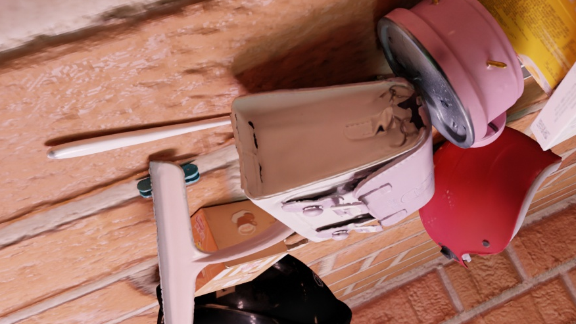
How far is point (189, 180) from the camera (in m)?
0.54
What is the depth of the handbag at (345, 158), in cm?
51.2
